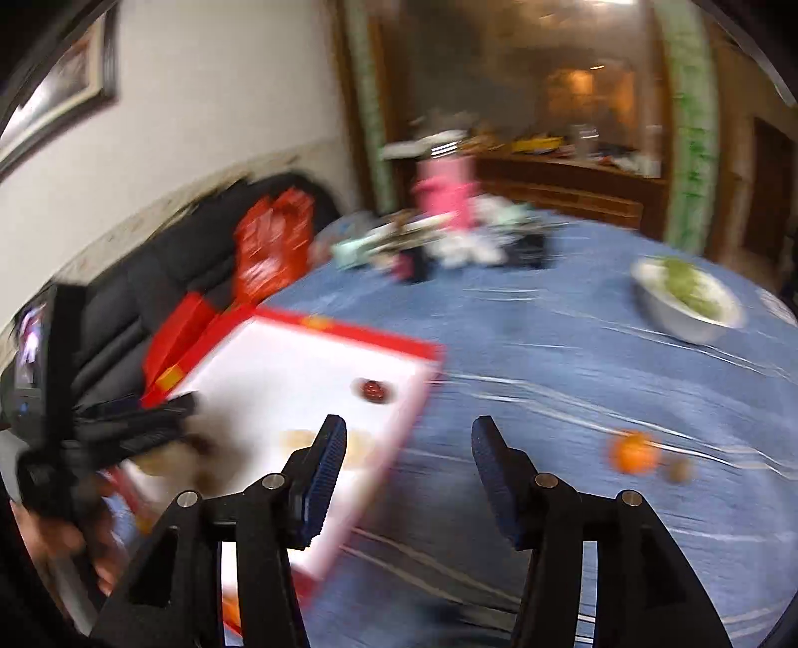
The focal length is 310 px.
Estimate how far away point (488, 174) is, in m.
1.038
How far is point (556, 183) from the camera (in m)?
0.917
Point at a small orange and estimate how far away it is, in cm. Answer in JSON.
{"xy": [634, 451], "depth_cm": 15.5}
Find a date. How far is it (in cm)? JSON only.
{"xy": [373, 390], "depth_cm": 24.3}
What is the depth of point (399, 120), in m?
1.207
